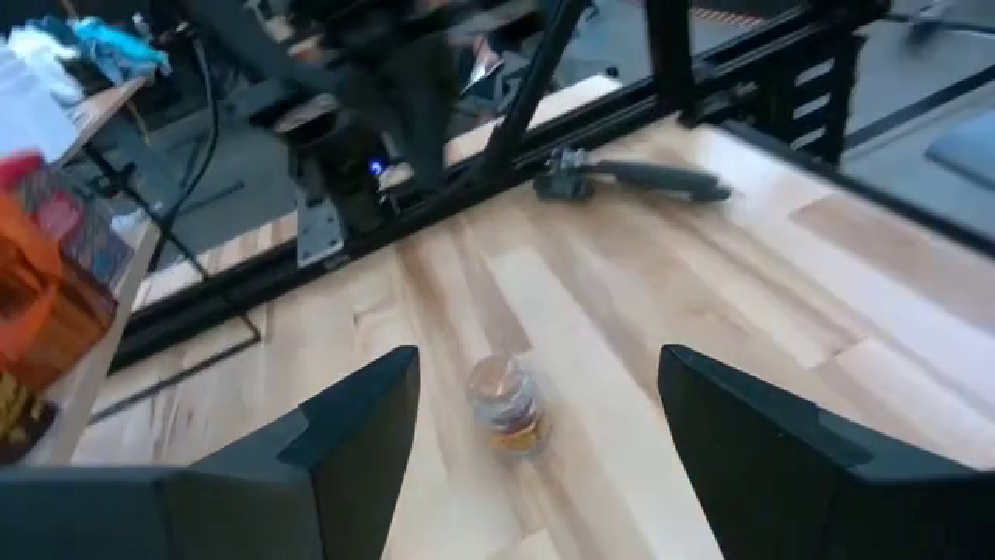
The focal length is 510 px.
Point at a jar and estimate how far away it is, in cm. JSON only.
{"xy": [502, 389], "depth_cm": 28.0}
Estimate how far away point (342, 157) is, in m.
0.474
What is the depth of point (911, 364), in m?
0.279
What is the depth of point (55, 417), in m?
0.229
